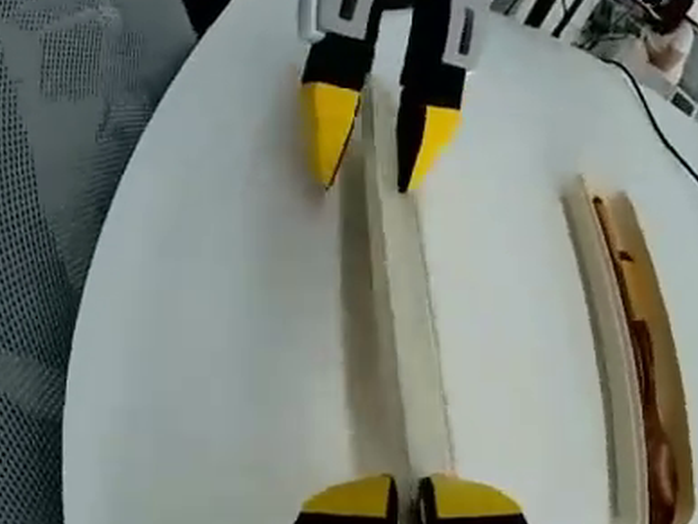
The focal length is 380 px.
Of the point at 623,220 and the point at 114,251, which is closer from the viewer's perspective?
the point at 114,251

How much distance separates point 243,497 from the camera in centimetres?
12.0

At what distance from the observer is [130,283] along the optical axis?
157 millimetres

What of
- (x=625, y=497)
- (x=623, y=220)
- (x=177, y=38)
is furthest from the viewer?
(x=177, y=38)

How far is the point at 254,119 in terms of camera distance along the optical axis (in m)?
0.223

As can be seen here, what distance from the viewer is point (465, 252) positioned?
194 millimetres

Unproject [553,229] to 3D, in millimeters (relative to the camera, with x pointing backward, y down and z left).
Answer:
(-218, -24, -129)

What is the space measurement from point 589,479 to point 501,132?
24.3 centimetres

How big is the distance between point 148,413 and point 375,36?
179mm

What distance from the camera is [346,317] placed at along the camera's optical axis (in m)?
0.165

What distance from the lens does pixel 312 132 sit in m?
0.155

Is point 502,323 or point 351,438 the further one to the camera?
point 502,323

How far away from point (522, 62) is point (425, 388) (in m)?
0.390

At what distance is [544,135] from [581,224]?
10.0 centimetres

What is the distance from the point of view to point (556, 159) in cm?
26.2

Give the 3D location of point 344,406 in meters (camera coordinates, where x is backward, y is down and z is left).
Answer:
(-0.145, 0.057, 0.003)

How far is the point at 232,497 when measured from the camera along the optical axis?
0.391 ft

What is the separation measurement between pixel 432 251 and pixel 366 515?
13.9 centimetres

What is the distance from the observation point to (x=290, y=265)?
6.84 inches

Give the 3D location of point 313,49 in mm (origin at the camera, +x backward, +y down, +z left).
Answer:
(-137, -86, 17)

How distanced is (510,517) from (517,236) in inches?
6.70

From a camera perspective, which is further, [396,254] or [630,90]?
[630,90]

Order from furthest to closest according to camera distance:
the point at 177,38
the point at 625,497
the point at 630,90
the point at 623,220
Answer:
the point at 630,90
the point at 177,38
the point at 623,220
the point at 625,497
